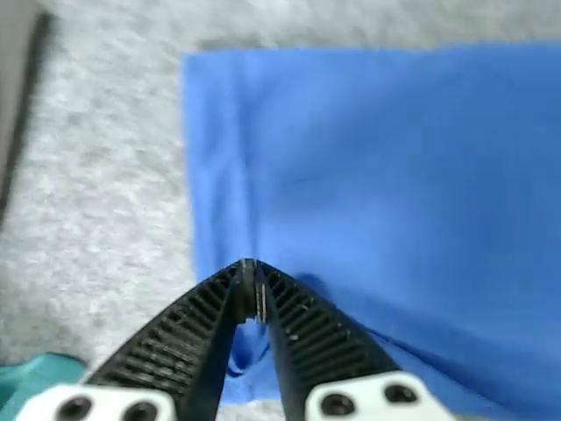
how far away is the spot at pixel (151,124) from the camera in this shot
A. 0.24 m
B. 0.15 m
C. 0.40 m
B. 0.15 m
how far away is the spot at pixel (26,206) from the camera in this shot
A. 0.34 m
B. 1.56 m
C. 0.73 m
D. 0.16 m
D. 0.16 m
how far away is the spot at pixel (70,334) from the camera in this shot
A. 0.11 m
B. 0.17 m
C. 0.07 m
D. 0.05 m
B. 0.17 m
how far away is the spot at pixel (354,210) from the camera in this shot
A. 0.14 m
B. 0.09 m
A. 0.14 m
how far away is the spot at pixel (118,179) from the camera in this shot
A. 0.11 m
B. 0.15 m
B. 0.15 m
